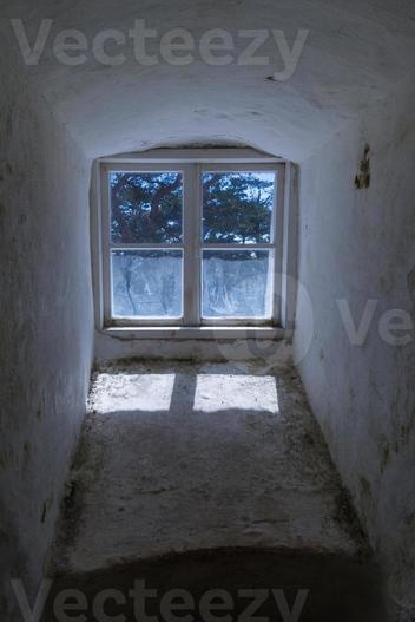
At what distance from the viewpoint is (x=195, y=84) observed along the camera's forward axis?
7.57 ft

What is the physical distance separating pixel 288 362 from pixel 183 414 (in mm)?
917

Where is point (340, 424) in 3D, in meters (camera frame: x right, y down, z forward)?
(0.52, 0.45, 2.45)

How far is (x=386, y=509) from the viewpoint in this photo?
6.16 ft

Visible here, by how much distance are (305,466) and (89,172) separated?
73.5 inches

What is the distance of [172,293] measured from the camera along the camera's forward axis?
152 inches

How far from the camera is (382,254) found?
1.98 m

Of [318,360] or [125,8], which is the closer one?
[125,8]

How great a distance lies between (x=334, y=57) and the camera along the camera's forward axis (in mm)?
1867

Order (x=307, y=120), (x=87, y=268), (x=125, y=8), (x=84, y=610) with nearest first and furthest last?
(x=125, y=8) < (x=84, y=610) < (x=307, y=120) < (x=87, y=268)

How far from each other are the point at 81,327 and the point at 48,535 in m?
1.25

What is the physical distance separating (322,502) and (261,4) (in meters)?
1.66

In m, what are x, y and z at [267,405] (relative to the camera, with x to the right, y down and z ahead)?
(0.30, 0.48, 3.12)

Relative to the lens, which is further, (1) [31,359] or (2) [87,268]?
(2) [87,268]

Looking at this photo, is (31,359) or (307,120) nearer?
(31,359)

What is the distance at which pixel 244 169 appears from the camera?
3.74m

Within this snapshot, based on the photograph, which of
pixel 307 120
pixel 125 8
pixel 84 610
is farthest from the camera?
pixel 307 120

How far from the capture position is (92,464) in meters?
2.51

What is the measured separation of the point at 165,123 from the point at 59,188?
0.76m

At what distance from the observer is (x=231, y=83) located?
2.30 metres

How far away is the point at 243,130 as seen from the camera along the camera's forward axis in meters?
3.04

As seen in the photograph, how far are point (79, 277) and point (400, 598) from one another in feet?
6.38

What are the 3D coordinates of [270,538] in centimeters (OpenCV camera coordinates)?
(21, 78, 208)
